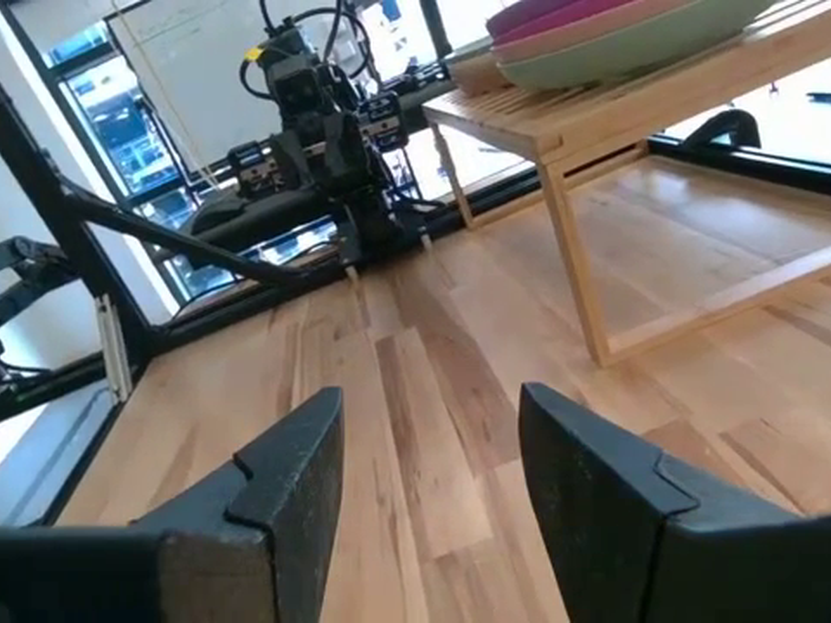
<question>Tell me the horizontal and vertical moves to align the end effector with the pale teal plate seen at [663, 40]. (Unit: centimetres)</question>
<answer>right: 15.3 and up: 9.0</answer>
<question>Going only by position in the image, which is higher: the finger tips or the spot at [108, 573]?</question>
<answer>the finger tips</answer>
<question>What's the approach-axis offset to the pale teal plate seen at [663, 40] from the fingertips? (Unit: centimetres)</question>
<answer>25.9</answer>
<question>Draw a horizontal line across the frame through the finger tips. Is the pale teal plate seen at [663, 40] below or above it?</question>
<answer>above</answer>
